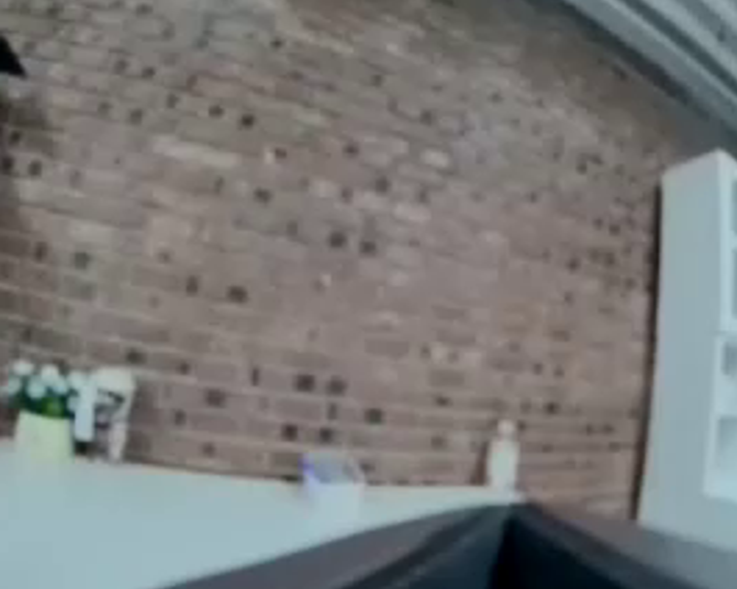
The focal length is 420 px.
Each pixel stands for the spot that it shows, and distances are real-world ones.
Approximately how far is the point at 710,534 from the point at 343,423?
3.549 ft

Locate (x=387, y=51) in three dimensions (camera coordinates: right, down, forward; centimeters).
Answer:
(2.5, -69.0, 111.7)

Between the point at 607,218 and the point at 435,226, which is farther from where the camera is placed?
the point at 607,218

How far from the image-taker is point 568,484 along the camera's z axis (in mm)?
1113

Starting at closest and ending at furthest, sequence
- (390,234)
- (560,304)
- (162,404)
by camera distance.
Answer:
(162,404)
(390,234)
(560,304)

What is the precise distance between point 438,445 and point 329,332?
398mm

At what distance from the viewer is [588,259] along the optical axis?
1217 mm

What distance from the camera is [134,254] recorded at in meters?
0.922

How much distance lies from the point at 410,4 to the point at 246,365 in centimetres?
112.1

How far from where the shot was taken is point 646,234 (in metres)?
1.303

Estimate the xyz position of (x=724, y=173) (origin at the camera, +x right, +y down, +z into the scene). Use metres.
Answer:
(1.160, -0.428, 1.039)

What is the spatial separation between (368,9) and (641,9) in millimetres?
1114

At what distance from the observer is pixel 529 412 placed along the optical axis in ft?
3.632

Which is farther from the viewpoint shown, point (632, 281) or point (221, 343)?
point (632, 281)

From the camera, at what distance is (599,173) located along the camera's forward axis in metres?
1.271

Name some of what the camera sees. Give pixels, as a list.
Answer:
- box (335,479)

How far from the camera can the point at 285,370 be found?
0.974m

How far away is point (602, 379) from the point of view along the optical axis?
1.185 metres
